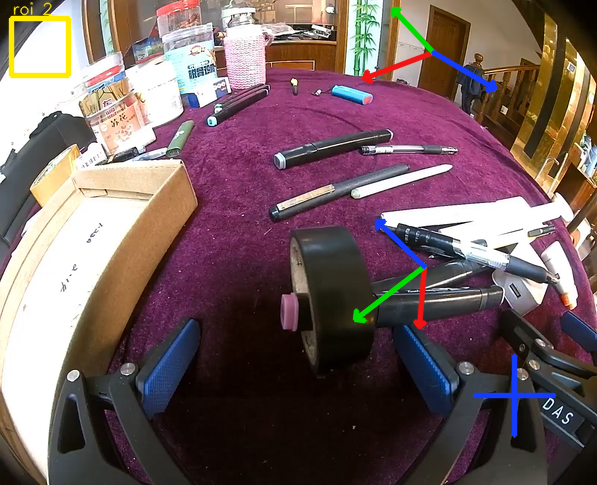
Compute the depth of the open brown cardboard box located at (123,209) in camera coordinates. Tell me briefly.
Approximately 15.7 cm.
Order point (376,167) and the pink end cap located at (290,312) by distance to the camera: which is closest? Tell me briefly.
Going with the pink end cap located at (290,312).
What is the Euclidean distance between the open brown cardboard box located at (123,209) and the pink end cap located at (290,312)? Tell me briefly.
About 17.8 cm apart.
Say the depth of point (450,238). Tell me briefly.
Roughly 12.4 cm.
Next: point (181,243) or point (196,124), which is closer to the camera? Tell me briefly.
I'd say point (181,243).
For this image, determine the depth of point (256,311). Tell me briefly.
Its depth is about 11.8 cm.
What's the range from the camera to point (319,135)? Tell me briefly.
Roughly 23.5 cm from the viewpoint.
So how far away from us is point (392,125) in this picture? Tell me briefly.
Around 26.7 cm.
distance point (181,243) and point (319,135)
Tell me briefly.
Close to 18.7 cm.
